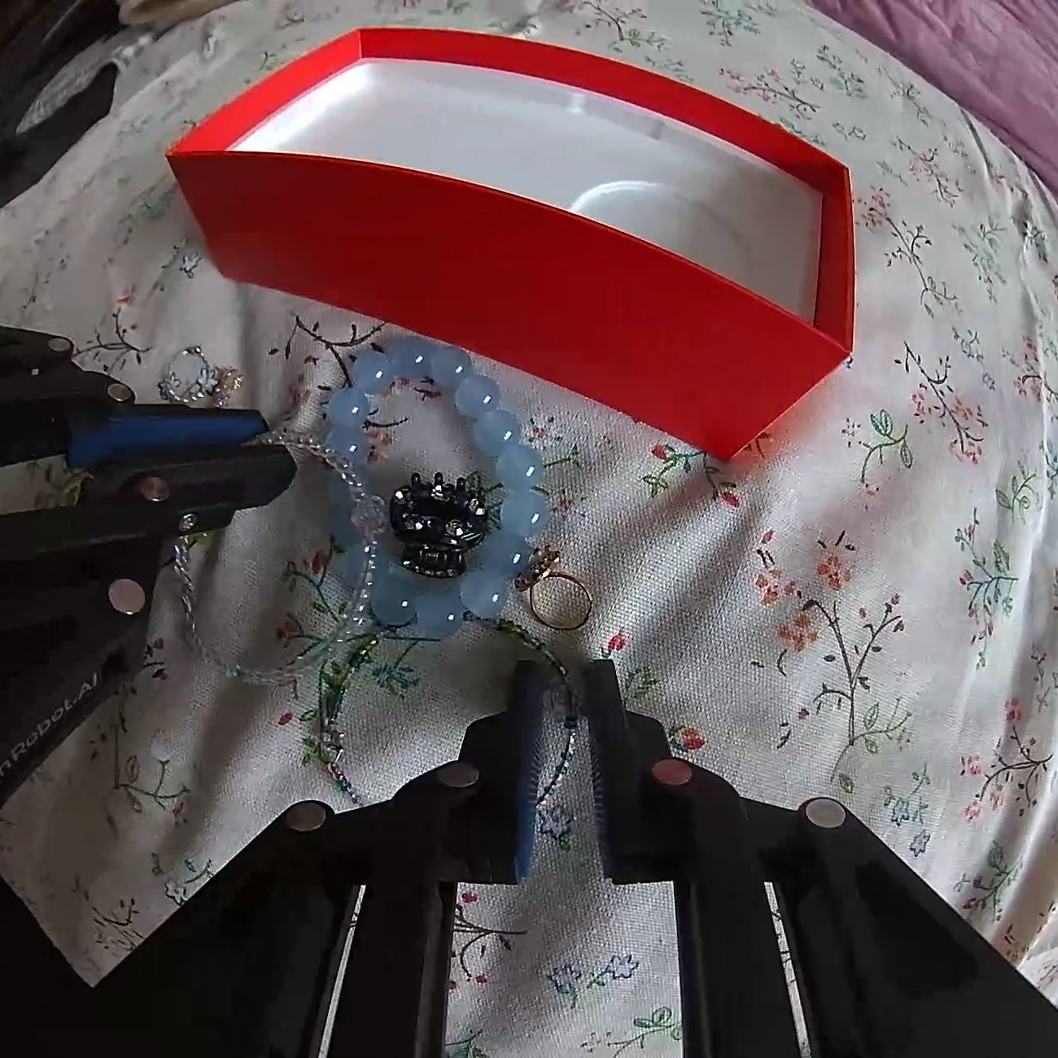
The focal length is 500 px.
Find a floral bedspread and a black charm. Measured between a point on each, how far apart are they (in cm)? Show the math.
Floral bedspread: pixel (946, 604), depth ~ 13.4 cm
Black charm: pixel (439, 519), depth ~ 11.8 cm
Difference across the image ~ 16.1 cm
Depth difference = 13.4 - 11.8 = 1.6 cm
Distance = sqrt(difference across the image**2 + depth difference**2) = sqrt(16.1**2 + 1.6**2) = 16.2 cm
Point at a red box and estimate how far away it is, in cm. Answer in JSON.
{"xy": [521, 281], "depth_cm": 9.8}
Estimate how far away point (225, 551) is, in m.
0.111
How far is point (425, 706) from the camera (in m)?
0.115
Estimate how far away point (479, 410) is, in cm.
12.7
